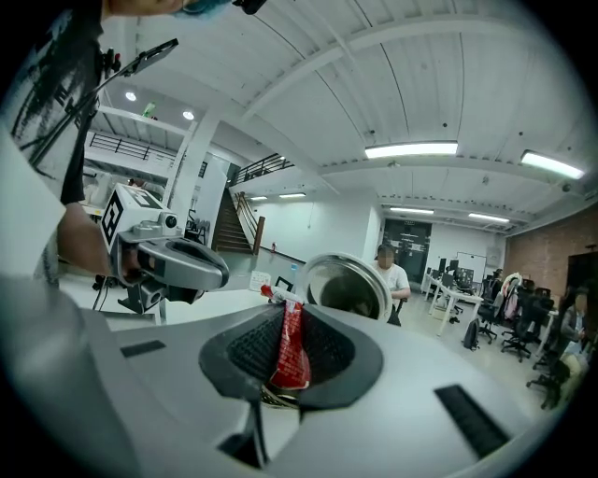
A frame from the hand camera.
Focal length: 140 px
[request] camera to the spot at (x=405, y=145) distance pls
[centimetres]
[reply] The spot at (x=405, y=145) sits about 126.5cm away.
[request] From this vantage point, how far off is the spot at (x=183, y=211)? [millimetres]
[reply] I'd say 1378mm.
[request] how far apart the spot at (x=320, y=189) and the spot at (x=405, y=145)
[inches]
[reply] Around 133.1in, point to point.
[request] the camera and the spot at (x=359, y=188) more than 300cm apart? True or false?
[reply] true
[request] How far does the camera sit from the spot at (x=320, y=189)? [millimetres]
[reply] 4570mm from the camera.
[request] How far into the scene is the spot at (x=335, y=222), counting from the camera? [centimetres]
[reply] It's roughly 412.8cm from the lens.
